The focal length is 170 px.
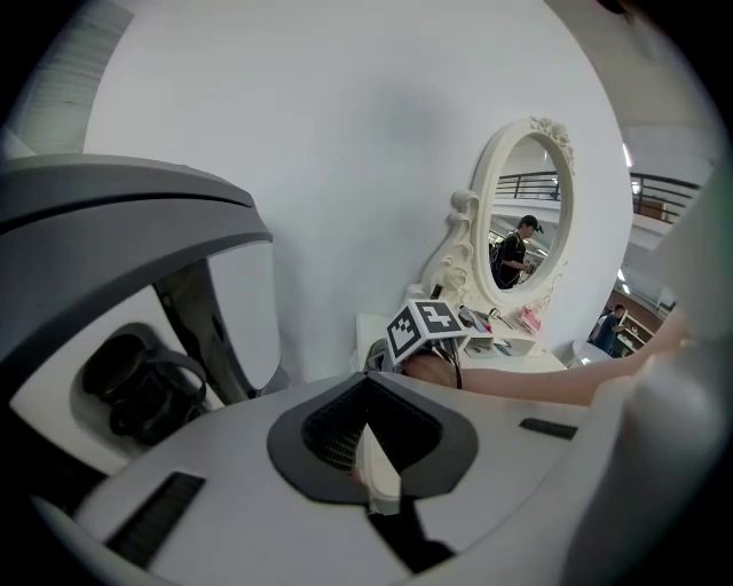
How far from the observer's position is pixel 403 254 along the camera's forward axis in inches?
18.41

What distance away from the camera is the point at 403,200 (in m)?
0.406

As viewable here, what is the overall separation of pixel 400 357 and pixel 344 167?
1.370ft

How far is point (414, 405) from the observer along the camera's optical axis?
0.067 m

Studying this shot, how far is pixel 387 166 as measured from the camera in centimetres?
36.4

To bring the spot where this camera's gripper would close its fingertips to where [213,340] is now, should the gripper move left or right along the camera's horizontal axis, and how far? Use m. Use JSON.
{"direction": "left", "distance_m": 0.113}

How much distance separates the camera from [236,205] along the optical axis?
14.8 cm

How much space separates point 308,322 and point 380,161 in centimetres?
49.2

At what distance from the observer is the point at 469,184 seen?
0.391 meters

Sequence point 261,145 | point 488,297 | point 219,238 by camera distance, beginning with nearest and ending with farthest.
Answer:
1. point 219,238
2. point 261,145
3. point 488,297

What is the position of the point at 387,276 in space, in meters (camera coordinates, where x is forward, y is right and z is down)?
(0.491, 0.064, -0.043)

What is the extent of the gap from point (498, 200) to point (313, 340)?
0.743 metres

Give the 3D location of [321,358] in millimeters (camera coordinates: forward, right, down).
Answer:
(596, -161, 246)

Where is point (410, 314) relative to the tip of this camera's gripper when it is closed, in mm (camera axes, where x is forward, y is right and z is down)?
(104, 49, -25)

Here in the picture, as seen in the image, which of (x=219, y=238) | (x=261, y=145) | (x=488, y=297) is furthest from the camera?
(x=488, y=297)

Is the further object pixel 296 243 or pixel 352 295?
pixel 352 295

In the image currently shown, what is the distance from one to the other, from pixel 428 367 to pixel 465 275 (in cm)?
35.6

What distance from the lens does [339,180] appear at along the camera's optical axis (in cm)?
37.1

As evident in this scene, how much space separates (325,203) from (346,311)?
0.313 m

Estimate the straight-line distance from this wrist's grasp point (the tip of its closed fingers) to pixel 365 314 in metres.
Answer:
0.420

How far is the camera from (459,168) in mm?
372

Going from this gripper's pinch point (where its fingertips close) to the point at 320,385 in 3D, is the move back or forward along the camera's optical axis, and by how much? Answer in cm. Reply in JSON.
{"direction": "back", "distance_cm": 2.1}

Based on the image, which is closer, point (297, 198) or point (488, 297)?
point (297, 198)

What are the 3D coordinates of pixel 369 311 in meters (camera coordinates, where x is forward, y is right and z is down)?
(0.533, 0.012, 0.064)

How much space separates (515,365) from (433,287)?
0.422 m

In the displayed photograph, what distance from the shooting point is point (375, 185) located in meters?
0.385

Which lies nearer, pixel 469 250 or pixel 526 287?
pixel 469 250
